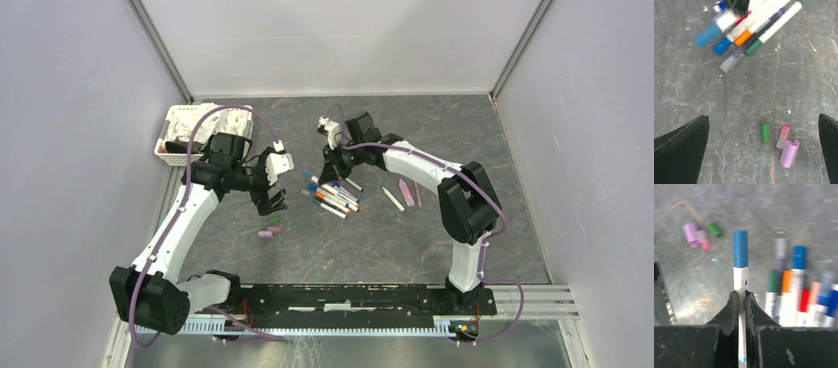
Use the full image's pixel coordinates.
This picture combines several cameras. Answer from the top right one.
**How far are the fingers' ends from the green cap seen at column 765, row 132?**
Looks like 16.8 cm.

**Should the hand be moved left or right to match up with the pink cap seen at column 783, row 136?**
Right, judging by the image.

**Compared with the jaws, is the wider purple cap seen at column 789, row 153 on the left or the right?**
Right, no doubt.

**How far ahead along the tool axis is the pink cap seen at column 783, row 136 from the TCP?**
Approximately 6.5 cm.

**Approach-axis distance from fingertips to the wider purple cap seen at column 789, row 153, please.**
3.8 cm ahead.

